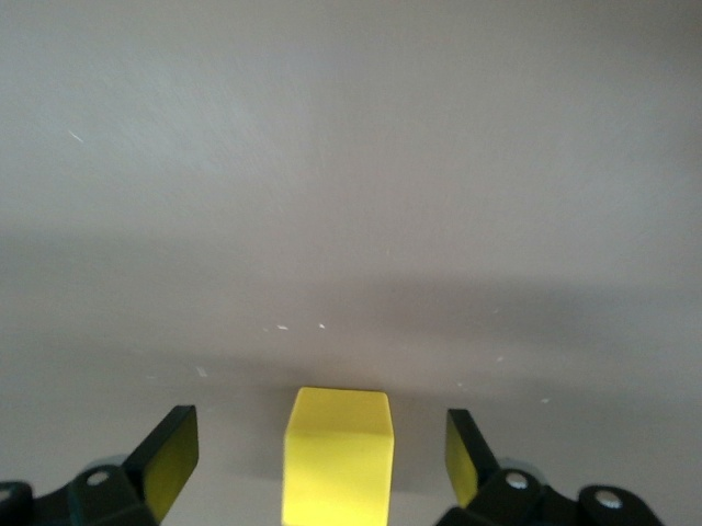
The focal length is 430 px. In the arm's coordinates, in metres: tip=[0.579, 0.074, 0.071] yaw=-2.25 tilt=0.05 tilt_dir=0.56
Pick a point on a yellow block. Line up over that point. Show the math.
Yellow block: at (340, 438)
Spot straight below the gripper: (339, 358)
Offset right in the picture: about 0.003 m
Offset up in the picture: about -0.023 m
Picture right, in the arm's axes = (cos(yaw), sin(yaw)) = (cos(-2.25), sin(-2.25)) = (-0.628, -0.778)
Picture up, in the arm's axes = (-sin(yaw), cos(yaw)) = (0.778, -0.628)
Move = offset right * picture right + offset up * picture up = 0.003 * (-0.628, -0.778) + (-0.023) * (0.778, -0.628) = (-0.020, 0.012) m
Target = tip + move = (0.579, 0.074) + (-0.020, 0.012) = (0.559, 0.086) m
Distance to move = sqrt((-0.020)^2 + 0.012^2) = 0.023 m
Lined up before moving (within 0.02 m)? 0.023 >= 0.02, so no
